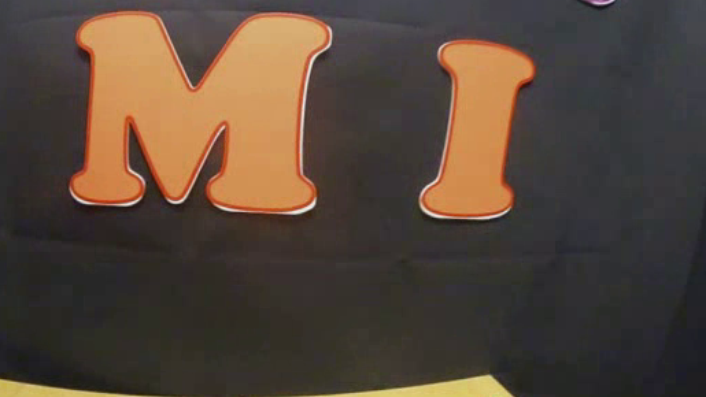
Query: Say whether the surface at x=17, y=196 sits closer to the lens than the surface at x=251, y=386 does. Return a boolean.
Result: true
Query: Say whether the surface at x=680, y=177 sits closer to the lens than the surface at x=454, y=62 does. Return a boolean.
Result: false
Query: Let me check the distance from the surface at x=28, y=325 to the surface at x=17, y=196. Report lengths in m.
Result: 0.251
Query: camera to the surface at x=8, y=281 distance pls
Report lengths in m.
Result: 0.532
Query: Tell me the distance from the viewpoint to the surface at x=28, y=325. Report lengths in m.
Result: 0.553
Query: What's the depth to the surface at x=310, y=256, in m?
Result: 0.604
Query: Estimate the distance that separates the surface at x=251, y=386 and the surface at x=680, y=177. Report lengths in m.
Result: 0.932
